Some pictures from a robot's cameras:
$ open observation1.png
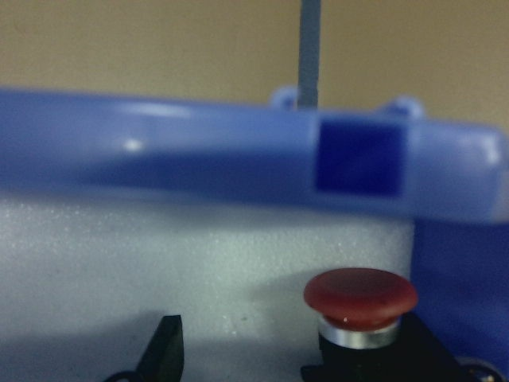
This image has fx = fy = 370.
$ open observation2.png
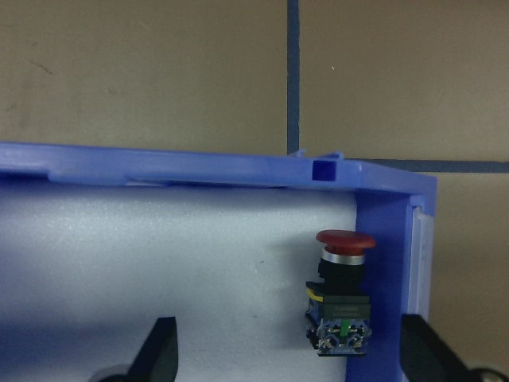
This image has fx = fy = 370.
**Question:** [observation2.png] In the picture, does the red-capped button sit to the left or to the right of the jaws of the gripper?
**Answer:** right

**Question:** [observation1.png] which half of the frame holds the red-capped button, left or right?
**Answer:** right

